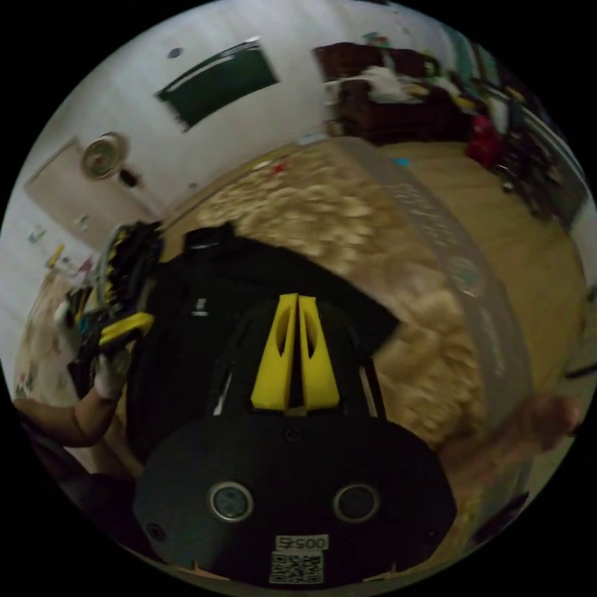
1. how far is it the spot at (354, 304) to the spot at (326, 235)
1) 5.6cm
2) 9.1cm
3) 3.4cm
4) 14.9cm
4)
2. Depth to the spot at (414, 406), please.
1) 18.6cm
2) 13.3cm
1)
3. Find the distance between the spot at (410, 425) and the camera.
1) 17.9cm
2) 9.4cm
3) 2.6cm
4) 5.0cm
1)
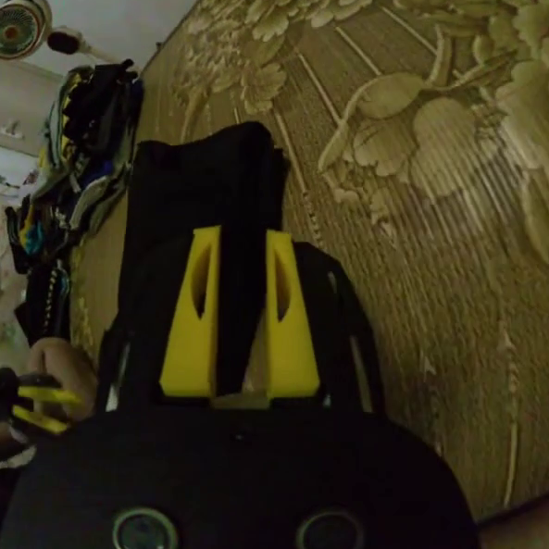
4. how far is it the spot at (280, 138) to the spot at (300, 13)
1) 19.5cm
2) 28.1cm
1)
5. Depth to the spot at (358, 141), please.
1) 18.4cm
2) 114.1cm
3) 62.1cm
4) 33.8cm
1)
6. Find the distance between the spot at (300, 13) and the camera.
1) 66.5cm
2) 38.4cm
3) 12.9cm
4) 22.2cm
4)
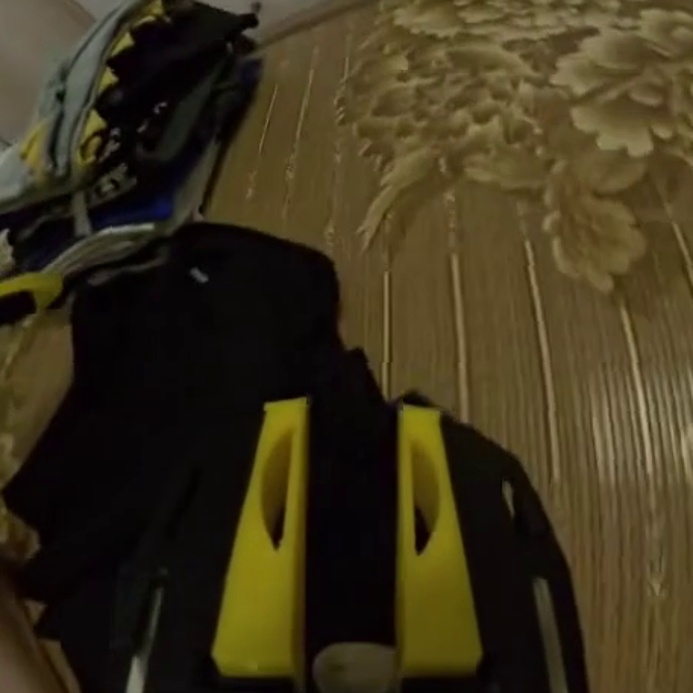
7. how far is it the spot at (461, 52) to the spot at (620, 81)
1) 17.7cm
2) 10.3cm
1)
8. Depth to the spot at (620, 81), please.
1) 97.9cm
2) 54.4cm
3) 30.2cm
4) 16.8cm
3)
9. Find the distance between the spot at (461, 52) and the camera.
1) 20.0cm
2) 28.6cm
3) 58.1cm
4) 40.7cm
4)
